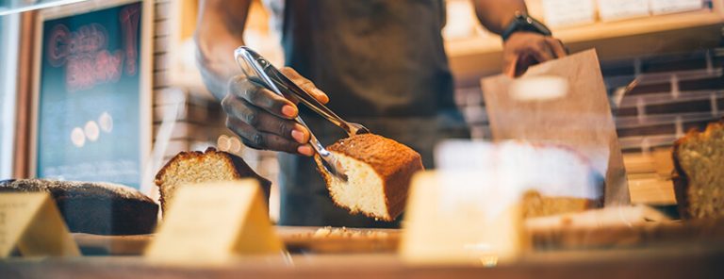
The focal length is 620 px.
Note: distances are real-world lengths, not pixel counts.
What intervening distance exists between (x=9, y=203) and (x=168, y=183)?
33 centimetres

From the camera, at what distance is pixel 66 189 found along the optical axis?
1.12 m

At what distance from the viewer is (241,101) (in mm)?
1082

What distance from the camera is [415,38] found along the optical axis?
1.05 metres

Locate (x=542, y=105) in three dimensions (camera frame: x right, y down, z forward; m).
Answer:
(0.30, -0.06, 1.02)

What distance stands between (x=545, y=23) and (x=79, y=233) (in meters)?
0.90

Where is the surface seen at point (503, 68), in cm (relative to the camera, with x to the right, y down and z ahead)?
(25, -13, 112)

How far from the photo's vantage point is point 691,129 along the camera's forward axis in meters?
1.04

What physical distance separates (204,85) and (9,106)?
1.44 feet

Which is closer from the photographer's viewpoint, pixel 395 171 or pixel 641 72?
pixel 395 171

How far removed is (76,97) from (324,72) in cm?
52

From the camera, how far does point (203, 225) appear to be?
2.20 ft

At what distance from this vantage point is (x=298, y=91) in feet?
3.41

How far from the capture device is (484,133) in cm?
99

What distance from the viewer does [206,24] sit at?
117cm

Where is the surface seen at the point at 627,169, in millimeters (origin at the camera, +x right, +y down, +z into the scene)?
(450, 50, 1060)

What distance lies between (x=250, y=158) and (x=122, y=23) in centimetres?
38

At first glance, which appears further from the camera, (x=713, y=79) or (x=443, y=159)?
(x=713, y=79)

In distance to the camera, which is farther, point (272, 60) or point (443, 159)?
point (272, 60)

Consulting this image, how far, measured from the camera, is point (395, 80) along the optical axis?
40.9 inches

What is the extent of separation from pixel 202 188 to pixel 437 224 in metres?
0.28
